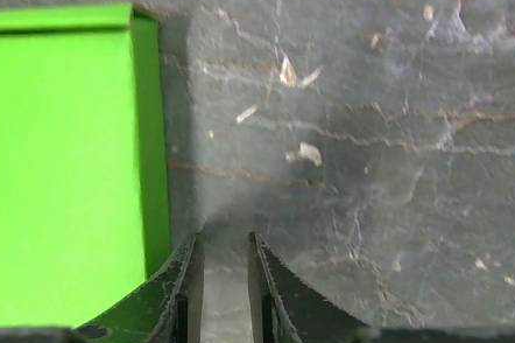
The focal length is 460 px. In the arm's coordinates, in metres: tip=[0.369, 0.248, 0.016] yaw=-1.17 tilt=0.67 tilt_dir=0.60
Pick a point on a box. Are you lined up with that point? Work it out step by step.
Box: pixel (21, 114)
Spot straight below the gripper: (226, 239)
Offset right in the picture ≈ -0.053 m
Offset up in the picture ≈ 0.043 m
Picture right, in the arm's axes = (cos(yaw), sin(yaw)) = (cos(-1.17), sin(-1.17)) = (0.390, -0.921)
Picture up, in the arm's axes = (-sin(yaw), cos(yaw)) = (0.921, 0.390)
Move = offset right * picture right + offset up * picture up = -0.053 * (0.390, -0.921) + 0.043 * (0.921, 0.390) = (0.019, 0.066) m
Target = tip + move = (0.369, 0.248) + (0.019, 0.066) = (0.388, 0.314) m
Distance to move = sqrt(0.019^2 + 0.066^2) = 0.069 m
Lined up (within 0.02 m)? 0.069 >= 0.02, so no
